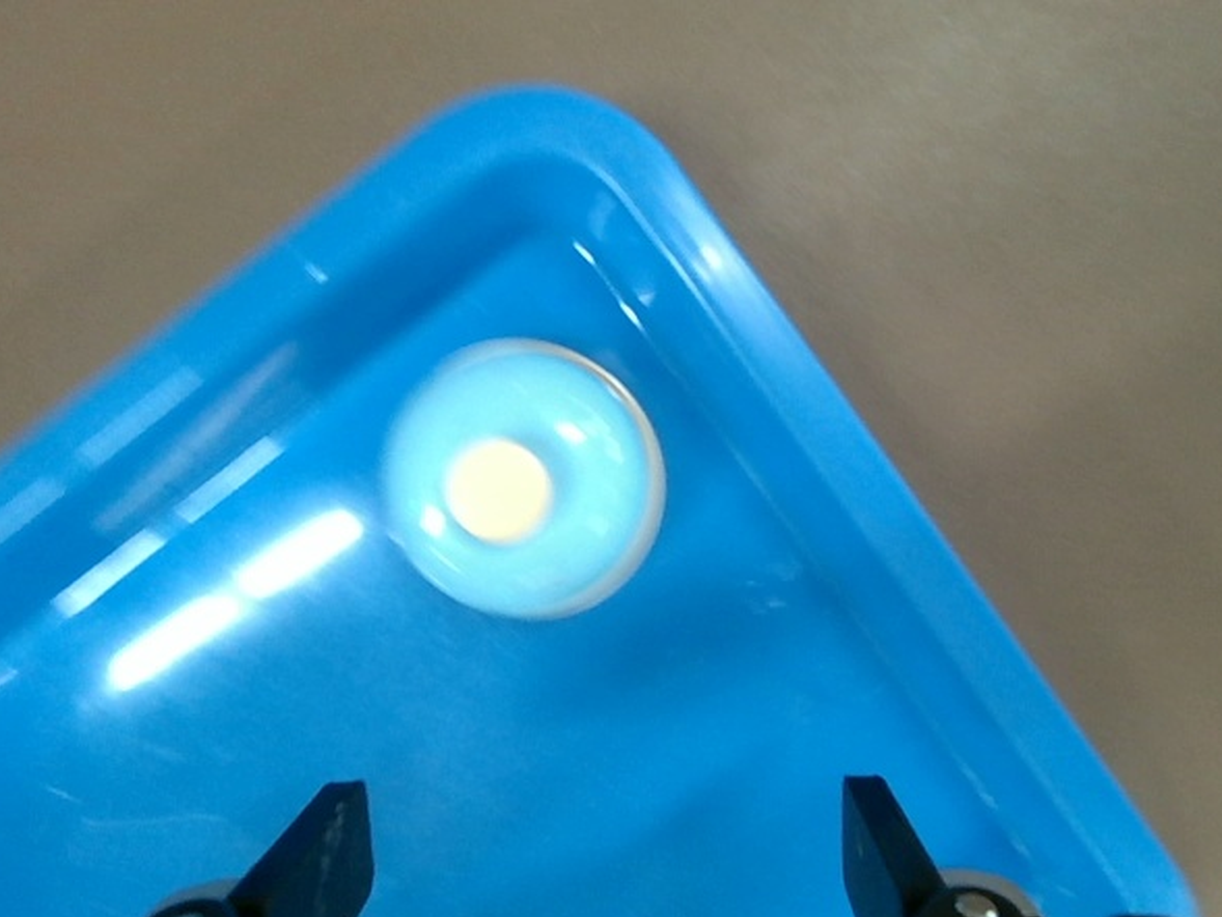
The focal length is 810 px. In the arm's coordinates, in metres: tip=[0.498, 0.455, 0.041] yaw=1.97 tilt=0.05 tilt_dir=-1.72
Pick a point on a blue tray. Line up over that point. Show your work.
Blue tray: at (604, 783)
Going straight down, the gripper lands at: (621, 720)
Error right in the image ≈ -0.005 m
Error up in the image ≈ -0.017 m
Image right, in the arm's axes = (cos(yaw), sin(yaw)) = (cos(1.97), sin(1.97)) = (-0.389, 0.921)
Image up, in the arm's axes = (-sin(yaw), cos(yaw)) = (-0.921, -0.389)
Move = error right · image right + error up · image up = -0.005 · (-0.389, 0.921) + (-0.017) · (-0.921, -0.389) = (0.018, 0.002) m
Target = tip + move = (0.498, 0.455) + (0.018, 0.002) = (0.516, 0.457) m
Length of the move = √(0.018² + 0.002²) = 0.018 m
Lined up before the move (within 0.02 m)? 0.018 < 0.02, so yes
